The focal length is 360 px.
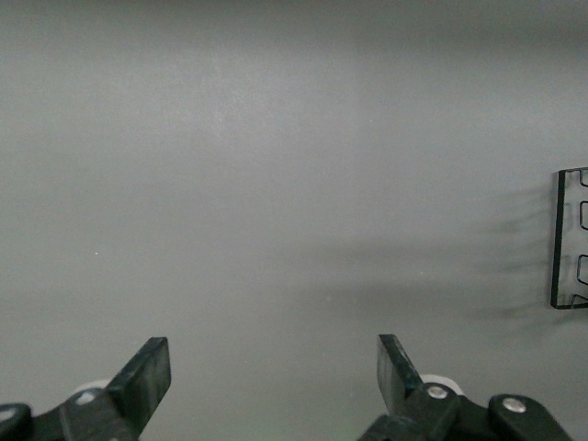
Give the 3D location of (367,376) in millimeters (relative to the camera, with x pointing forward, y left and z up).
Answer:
(611, -122, -261)

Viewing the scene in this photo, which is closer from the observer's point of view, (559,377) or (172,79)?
(172,79)

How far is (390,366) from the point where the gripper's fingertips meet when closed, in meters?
0.058

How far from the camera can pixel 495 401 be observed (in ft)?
0.324

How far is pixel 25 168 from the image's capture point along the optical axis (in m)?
0.562

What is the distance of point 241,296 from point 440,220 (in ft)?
1.129

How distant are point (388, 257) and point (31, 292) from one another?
1.970ft

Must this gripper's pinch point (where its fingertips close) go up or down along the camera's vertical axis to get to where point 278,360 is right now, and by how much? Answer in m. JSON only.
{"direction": "down", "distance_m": 0.171}

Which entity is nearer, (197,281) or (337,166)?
(337,166)

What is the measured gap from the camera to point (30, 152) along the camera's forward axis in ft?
1.828

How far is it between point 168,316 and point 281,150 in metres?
0.336

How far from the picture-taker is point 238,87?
20.99 inches

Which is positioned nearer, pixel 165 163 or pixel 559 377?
pixel 165 163

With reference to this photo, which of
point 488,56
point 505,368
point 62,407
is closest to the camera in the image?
point 62,407

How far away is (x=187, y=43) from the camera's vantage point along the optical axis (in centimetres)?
52.4

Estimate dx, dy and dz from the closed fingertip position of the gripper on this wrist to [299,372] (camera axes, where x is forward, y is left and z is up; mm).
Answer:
(448, -14, -193)

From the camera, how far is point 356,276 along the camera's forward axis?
58.0 centimetres

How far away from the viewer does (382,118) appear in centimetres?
53.6

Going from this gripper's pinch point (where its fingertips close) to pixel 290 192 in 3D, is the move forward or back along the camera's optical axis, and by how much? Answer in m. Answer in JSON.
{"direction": "forward", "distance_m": 0.395}

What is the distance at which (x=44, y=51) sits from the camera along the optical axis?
1.739 feet

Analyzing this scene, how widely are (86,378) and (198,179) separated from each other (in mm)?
412

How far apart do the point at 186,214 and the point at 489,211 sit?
480 mm

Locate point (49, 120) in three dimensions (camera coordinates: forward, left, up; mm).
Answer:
(548, 385, 161)

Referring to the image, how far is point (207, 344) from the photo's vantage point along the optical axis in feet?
1.993

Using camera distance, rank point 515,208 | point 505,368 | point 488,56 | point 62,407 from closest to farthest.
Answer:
point 62,407 → point 488,56 → point 515,208 → point 505,368

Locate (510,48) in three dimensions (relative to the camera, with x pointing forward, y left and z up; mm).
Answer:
(515, -312, 257)

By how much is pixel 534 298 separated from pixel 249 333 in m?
0.475
